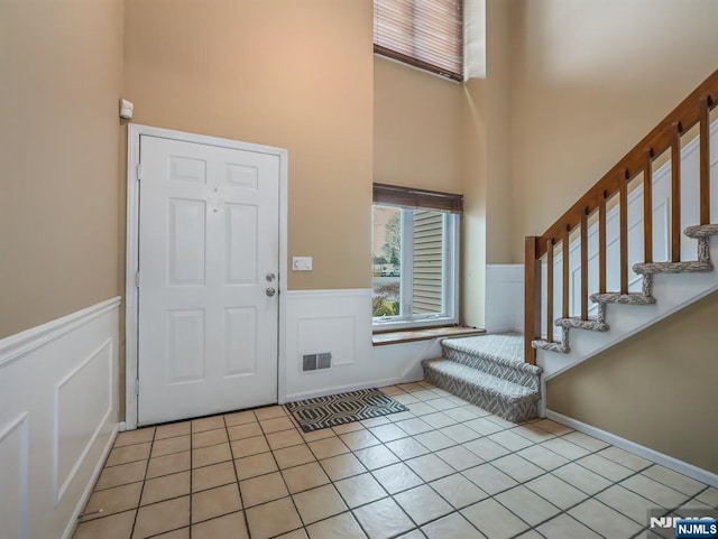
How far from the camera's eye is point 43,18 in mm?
1181

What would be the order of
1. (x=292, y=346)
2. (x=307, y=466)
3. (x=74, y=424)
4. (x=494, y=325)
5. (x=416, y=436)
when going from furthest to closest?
(x=494, y=325), (x=292, y=346), (x=416, y=436), (x=307, y=466), (x=74, y=424)

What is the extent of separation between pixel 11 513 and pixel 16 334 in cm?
50

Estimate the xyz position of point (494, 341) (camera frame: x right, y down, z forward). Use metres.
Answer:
(1.33, 0.70, 3.33)

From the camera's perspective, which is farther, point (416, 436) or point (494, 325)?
point (494, 325)

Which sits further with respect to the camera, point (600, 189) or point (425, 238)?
point (425, 238)

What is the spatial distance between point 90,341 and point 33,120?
40.6 inches

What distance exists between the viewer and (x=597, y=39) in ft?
10.2

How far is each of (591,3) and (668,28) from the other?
2.66ft

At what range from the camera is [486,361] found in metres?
2.92

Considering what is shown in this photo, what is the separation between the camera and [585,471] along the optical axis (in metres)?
1.86

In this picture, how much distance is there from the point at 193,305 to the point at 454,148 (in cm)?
324

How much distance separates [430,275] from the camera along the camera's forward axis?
12.9 feet

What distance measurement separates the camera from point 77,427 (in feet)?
4.91

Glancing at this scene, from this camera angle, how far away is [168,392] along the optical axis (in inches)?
94.5

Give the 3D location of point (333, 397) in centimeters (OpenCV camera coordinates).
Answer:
(-22, 109, 290)

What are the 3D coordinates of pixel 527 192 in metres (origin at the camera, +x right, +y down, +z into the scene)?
(1.84, -0.84, 3.71)

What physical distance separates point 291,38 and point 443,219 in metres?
2.33

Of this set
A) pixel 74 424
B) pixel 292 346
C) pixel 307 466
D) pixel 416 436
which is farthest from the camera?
pixel 292 346

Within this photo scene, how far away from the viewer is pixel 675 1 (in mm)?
2578

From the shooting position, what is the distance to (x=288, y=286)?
2.78 metres

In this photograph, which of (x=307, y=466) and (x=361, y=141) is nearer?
(x=307, y=466)

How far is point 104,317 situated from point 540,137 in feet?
13.4
